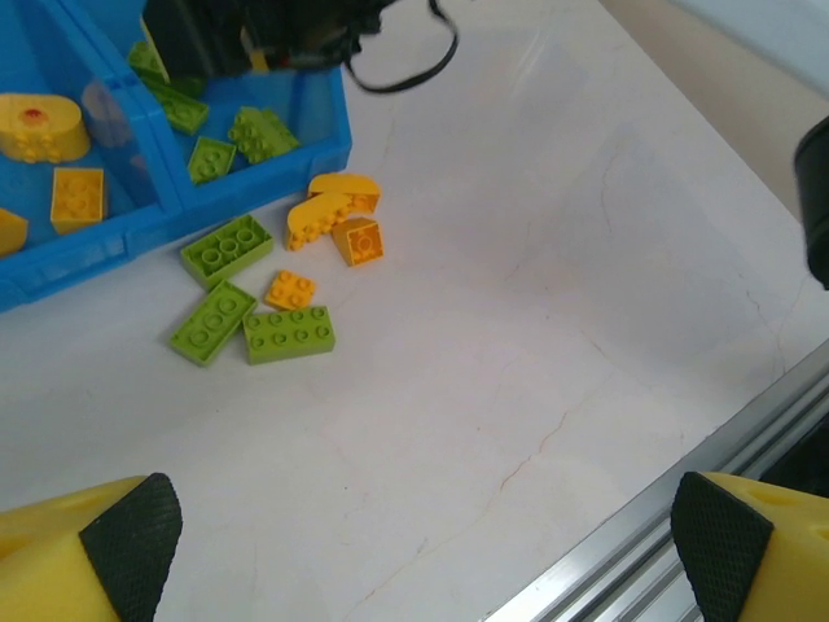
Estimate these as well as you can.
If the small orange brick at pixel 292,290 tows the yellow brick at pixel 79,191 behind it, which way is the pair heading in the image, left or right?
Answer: Right.
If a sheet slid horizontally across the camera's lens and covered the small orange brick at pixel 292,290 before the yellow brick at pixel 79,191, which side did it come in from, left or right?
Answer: Right.
